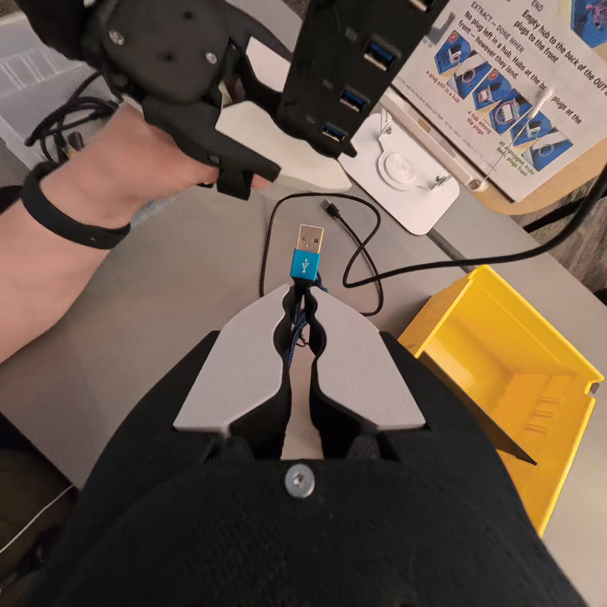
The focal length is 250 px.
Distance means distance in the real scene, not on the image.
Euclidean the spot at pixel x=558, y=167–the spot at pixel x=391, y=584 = 39.5 cm
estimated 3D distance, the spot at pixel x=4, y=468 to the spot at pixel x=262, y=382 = 46.4 cm
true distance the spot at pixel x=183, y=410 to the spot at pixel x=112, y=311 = 32.6 cm
